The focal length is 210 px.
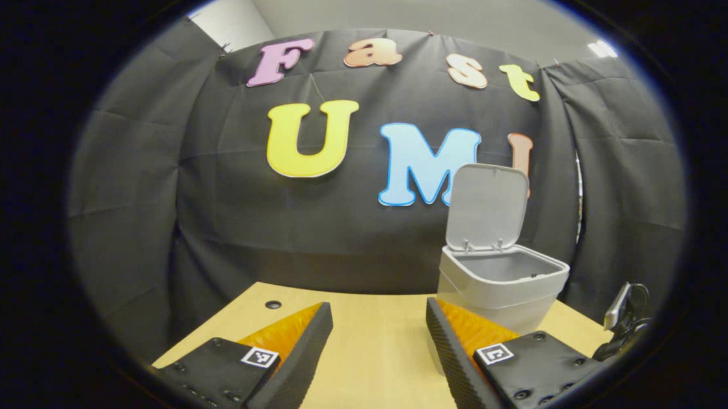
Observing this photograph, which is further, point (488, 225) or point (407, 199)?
point (407, 199)

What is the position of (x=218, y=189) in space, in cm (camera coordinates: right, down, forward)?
(-58.6, -7.4, 68.7)

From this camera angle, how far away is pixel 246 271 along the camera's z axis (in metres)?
0.714

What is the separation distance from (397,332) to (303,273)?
1.370 feet

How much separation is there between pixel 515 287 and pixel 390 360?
1.169 ft

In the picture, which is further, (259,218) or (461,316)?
(259,218)

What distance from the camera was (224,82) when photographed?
26.43 inches

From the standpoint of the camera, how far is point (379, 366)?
333 mm

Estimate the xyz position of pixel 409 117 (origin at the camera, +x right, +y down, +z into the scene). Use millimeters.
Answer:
(163, -365, 691)

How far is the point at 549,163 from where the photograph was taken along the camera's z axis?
694mm

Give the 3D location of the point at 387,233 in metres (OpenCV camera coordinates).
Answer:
(0.081, 0.113, 0.712)

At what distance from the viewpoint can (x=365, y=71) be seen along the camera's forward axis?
688 millimetres

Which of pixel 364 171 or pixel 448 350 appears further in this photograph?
pixel 364 171

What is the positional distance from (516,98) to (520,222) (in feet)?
2.598

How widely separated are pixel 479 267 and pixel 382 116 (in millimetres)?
632

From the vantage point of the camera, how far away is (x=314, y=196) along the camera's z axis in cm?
70.1

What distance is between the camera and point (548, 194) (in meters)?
0.693

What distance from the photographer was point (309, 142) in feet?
2.300

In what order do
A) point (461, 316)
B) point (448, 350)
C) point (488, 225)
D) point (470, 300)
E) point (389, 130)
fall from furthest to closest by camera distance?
1. point (389, 130)
2. point (488, 225)
3. point (470, 300)
4. point (461, 316)
5. point (448, 350)

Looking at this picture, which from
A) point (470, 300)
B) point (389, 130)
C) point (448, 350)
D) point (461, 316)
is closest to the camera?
point (448, 350)

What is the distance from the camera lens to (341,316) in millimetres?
564

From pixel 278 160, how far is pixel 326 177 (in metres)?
0.192

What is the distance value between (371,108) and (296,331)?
0.769 metres
